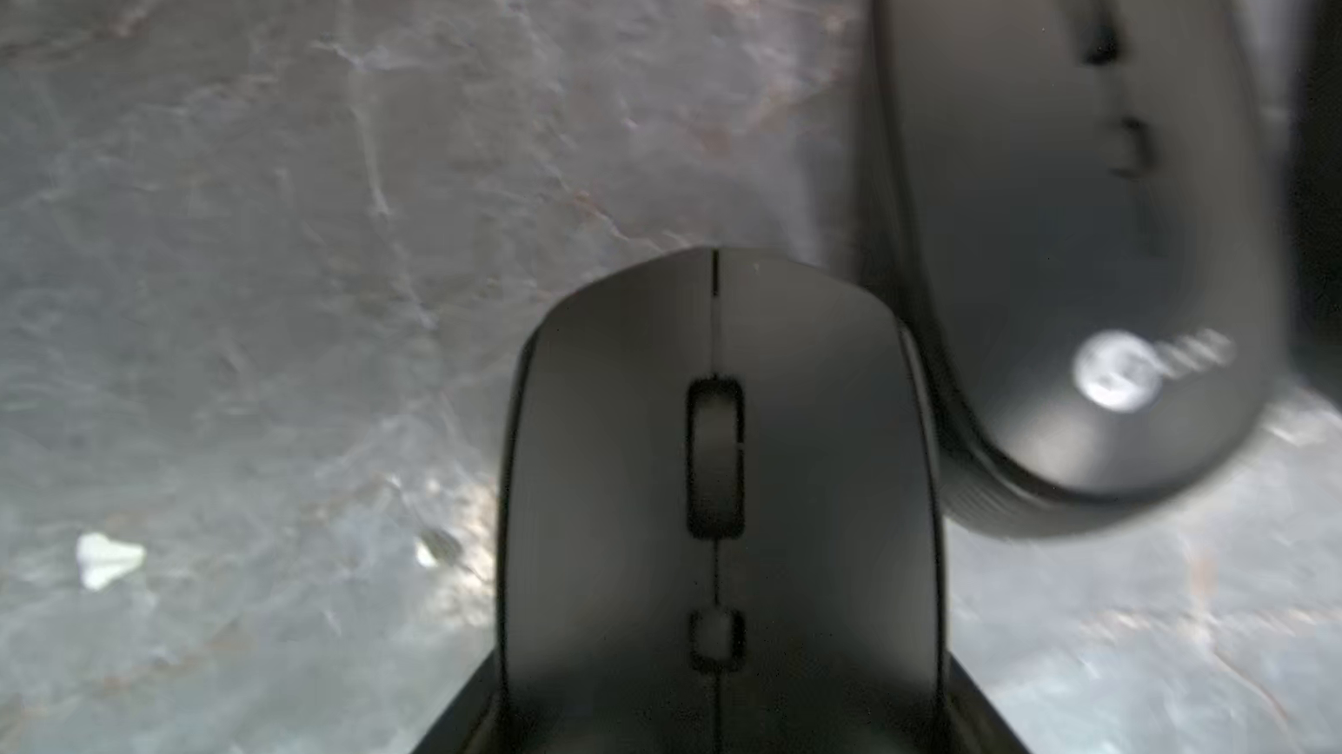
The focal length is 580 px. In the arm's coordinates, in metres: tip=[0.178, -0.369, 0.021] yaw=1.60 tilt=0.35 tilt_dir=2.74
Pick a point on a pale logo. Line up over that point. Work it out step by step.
Pale logo: at (1117, 372)
Going straight down, the gripper lands at: (708, 616)
Offset right in the picture ≈ 0.052 m
Offset up in the picture ≈ 0.047 m
Picture right, in the arm's axes = (cos(yaw), sin(yaw)) = (cos(1.60), sin(1.60)) = (-0.029, 1.000)
Picture up, in the arm's axes = (-sin(yaw), cos(yaw)) = (-1.000, -0.029)
Move = offset right × picture right + offset up × picture up = 0.052 × (-0.029, 1.000) + 0.047 × (-1.000, -0.029) = (-0.049, 0.051) m
New position = tip + move = (0.178, -0.369) + (-0.049, 0.051) = (0.129, -0.318) m
Length of the move = √((-0.049)² + 0.051²) = 0.071 m
Lined up to begin with (within 0.02 m)? 0.071 ≥ 0.02, so no
